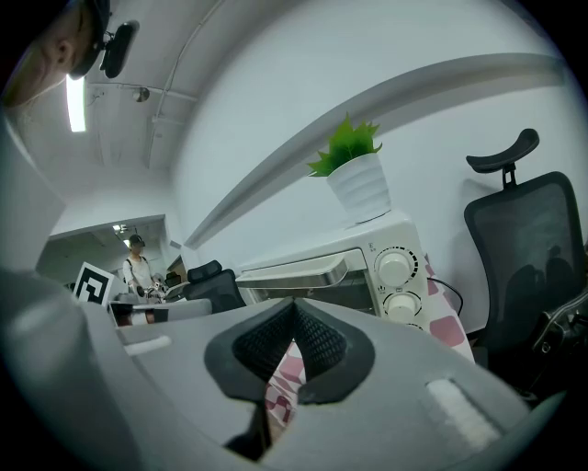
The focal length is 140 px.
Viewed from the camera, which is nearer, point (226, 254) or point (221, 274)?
point (221, 274)

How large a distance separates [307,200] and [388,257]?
0.696m

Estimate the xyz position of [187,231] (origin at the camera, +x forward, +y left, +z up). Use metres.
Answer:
(1.763, 1.561, 0.017)

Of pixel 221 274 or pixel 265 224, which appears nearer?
pixel 265 224

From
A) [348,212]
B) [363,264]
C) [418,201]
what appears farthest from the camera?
[418,201]

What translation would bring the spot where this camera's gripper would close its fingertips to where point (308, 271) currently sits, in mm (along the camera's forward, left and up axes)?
(81, -27, -2)

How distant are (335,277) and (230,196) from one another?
1103mm

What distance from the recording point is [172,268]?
3787mm

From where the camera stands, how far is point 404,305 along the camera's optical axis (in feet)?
0.457

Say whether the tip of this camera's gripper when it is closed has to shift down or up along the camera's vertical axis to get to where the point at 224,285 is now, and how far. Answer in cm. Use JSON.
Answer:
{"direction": "down", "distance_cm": 46.6}

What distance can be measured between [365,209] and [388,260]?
0.098 m

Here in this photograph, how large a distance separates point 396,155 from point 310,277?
27.43 inches

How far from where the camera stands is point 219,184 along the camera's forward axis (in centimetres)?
105.2

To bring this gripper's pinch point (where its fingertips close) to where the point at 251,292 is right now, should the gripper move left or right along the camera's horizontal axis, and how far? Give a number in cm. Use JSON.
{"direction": "left", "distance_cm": 11.9}

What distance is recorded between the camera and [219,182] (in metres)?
1.052

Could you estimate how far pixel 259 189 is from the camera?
1.005 m

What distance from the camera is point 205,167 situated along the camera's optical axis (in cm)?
116.6

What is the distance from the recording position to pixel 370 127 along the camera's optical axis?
17.5 cm

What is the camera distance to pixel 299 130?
0.587 m

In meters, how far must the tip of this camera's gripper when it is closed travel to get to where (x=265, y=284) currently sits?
0.153

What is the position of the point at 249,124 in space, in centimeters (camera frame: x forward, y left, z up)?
(75.9, 29.1, 71.2)

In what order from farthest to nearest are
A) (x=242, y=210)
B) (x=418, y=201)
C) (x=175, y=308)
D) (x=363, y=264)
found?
(x=242, y=210), (x=418, y=201), (x=363, y=264), (x=175, y=308)

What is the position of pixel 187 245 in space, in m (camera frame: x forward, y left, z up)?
(2.099, 1.863, -0.223)

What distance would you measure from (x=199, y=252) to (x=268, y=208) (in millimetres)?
1768

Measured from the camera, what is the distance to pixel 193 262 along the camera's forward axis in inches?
84.37

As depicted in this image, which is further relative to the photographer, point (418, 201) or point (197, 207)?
point (197, 207)

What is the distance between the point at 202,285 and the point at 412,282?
1505mm
